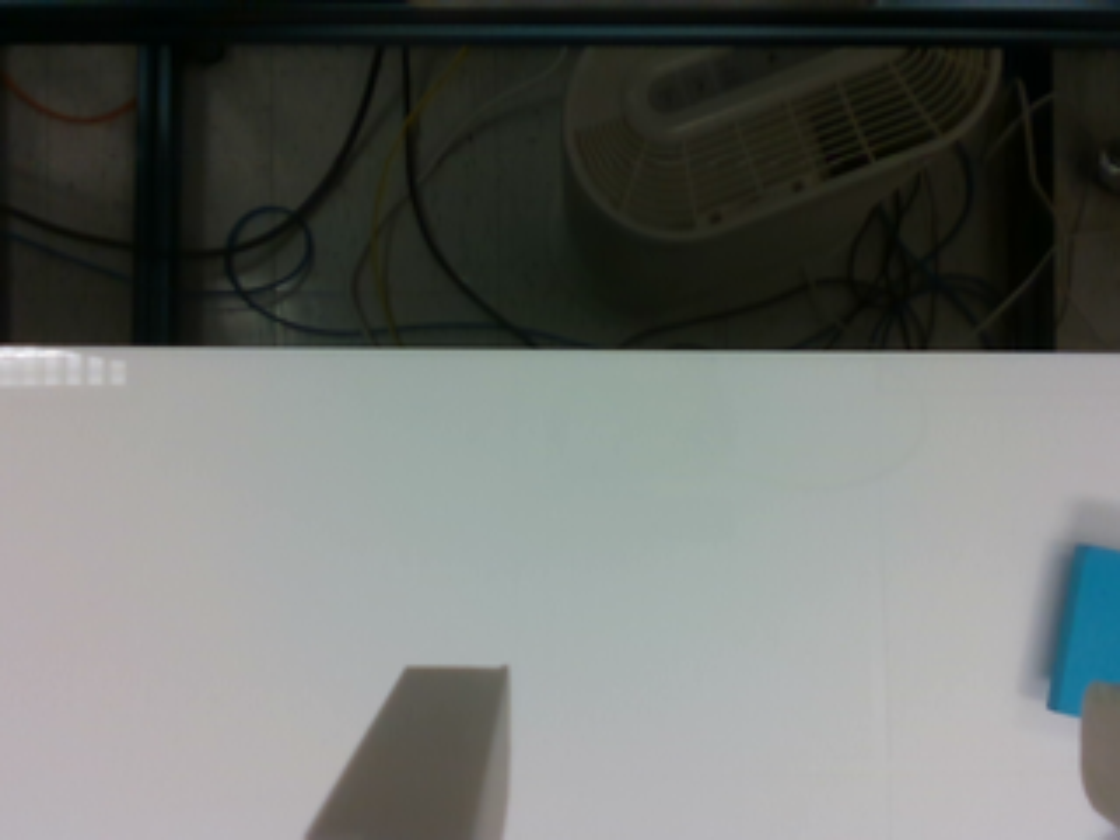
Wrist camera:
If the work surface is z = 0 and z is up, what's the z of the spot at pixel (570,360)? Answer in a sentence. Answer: Relative to the work surface, the height of the spot at pixel (570,360) is 0.0cm.
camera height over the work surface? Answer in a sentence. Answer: The lens's height over the work surface is 45.1cm.
